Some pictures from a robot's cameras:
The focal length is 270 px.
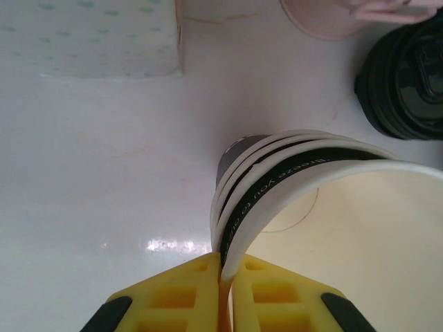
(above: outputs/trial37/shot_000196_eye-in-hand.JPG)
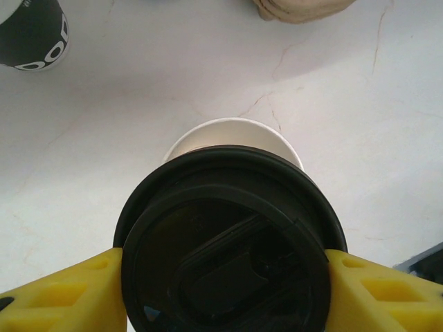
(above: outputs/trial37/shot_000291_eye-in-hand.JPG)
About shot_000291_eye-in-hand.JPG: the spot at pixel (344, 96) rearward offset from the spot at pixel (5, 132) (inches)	2.4
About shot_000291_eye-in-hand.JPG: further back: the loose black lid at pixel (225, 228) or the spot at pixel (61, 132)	spot at pixel (61, 132)
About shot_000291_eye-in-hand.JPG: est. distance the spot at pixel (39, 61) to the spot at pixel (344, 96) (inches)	10.9
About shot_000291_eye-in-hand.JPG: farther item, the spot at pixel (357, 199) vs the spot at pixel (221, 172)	spot at pixel (357, 199)
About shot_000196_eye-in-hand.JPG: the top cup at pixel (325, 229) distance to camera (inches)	5.6
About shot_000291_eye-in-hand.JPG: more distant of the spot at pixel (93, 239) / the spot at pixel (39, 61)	spot at pixel (93, 239)
